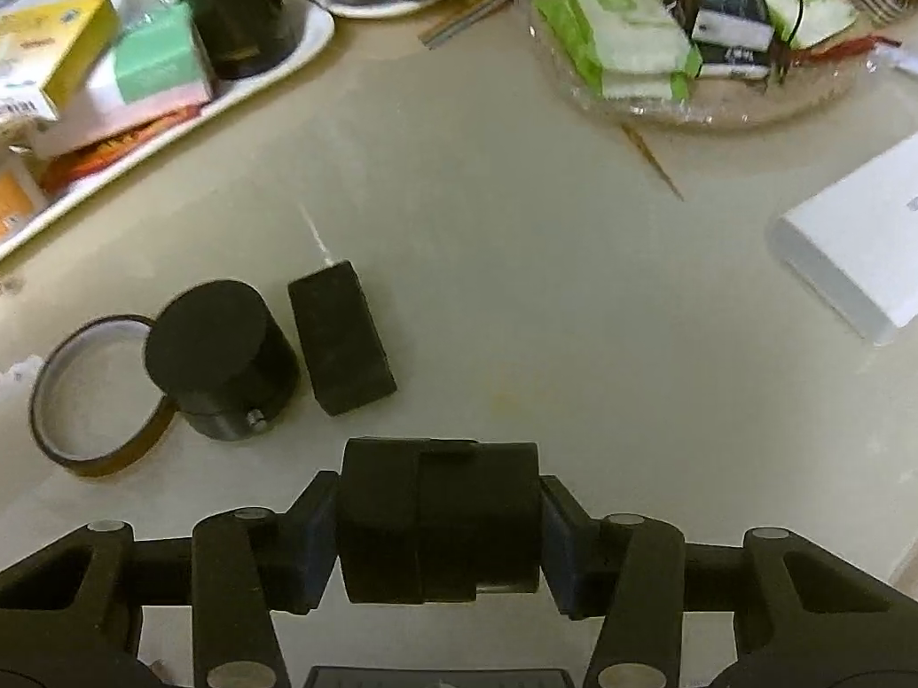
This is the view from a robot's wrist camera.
- Guess how far the black rectangular block at pixel x=342, y=349 is from the lens.
- Depth: 0.275 m.
- Determine whether the black rectangular block at pixel x=342, y=349 is narrower than 0.018 m. Return a boolean.
- False
- Which is nearer to us in this shot, the beige table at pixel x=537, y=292 or the black cylinder?
- That's the black cylinder.
- Quick one: depth of the white box?
- About 0.254 m from the camera.
- What's the z-distance of the squat black block at pixel x=440, y=518 from the camera?
- 0.114 m or so.
